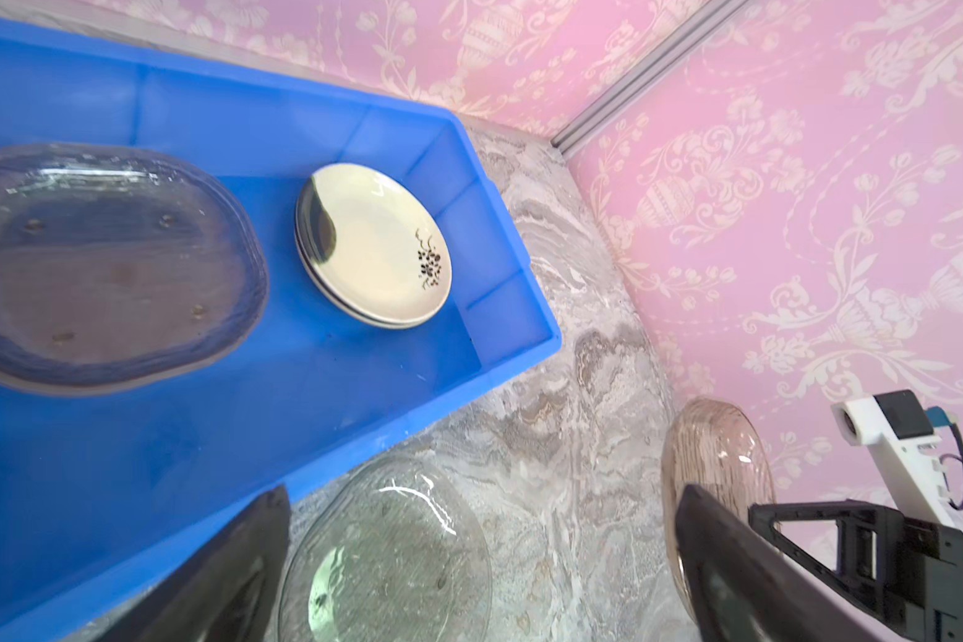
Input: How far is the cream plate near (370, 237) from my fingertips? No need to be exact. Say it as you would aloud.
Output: Thirty-one centimetres
